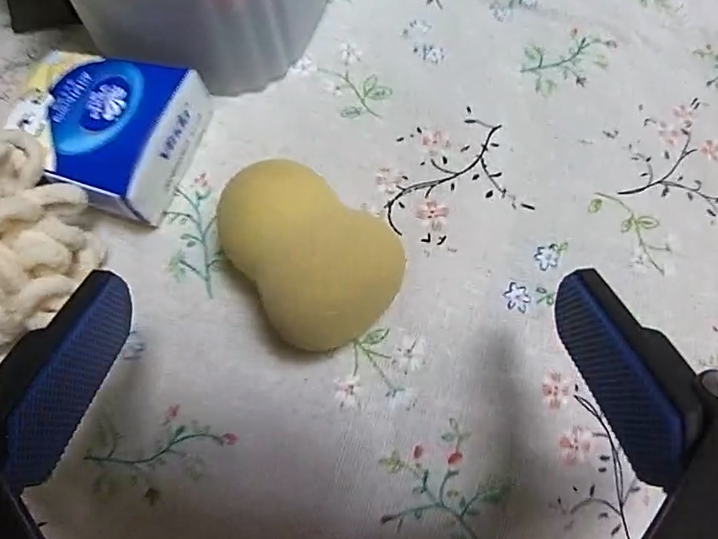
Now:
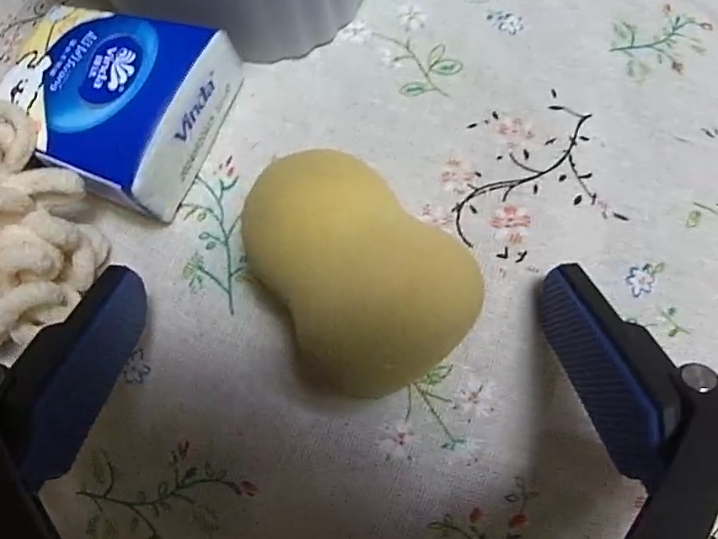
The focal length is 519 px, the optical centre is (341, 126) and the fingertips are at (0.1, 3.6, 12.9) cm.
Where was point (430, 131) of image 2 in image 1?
[365, 145]
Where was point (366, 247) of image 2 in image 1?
[316, 238]
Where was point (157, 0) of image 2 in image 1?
[139, 46]
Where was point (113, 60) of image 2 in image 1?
[107, 96]
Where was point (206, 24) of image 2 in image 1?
[179, 64]
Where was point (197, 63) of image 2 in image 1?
[175, 97]
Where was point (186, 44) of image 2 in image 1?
[166, 81]
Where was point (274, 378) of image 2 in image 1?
[246, 346]
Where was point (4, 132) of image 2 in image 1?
[17, 156]
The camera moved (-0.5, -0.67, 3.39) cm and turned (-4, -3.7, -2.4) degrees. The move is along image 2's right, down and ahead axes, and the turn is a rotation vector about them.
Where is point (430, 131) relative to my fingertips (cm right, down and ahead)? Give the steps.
Match in image 1: (365, 145)
Lens distortion: small
With the camera's turn undone = (365, 145) rotated by (4, 3.7, 2.4) degrees = (399, 110)
Parallax in x = 399 - 430 = -31 px
Pixels from centre = 399 - 341 = 58 px
Depth = (focal length * move right - pixels from centre * move ahead) / parallax = (519 * (-0.5) - 58 * 3.39) / (-31) = (-259.5 - 196.62) / (-31) = -456.12 / (-31) = 14.7 cm
Right of the camera = (x - centre x) * depth / focal length = (430 - 341) * 14.7 / 519 = 2.5 cm
Down from the camera = (y - centre y) * depth / focal length = (131 - 126) * 14.7 / 519 = 0.1 cm
Offset = (right, down, depth) - fingertips = (2.5, 0.1, 14.7) - (0.1, 3.6, 12.9) = (2.4, -3.5, 1.8) cm
Is that point where the fingertips would close? no
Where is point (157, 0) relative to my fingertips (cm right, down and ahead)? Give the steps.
Match in image 1: (139, 46)
Lens distortion: too large to triangulate
Estimated depth: about 15.4 cm
Right of the camera: about -5.9 cm
Down from the camera: about -4.0 cm
Offset = (right, down, depth) - fingertips = (-5.9, -4.0, 15.4) - (0.1, 3.6, 12.9) = (-6.0, -7.6, 2.5) cm
Is that point where the fingertips would close? no
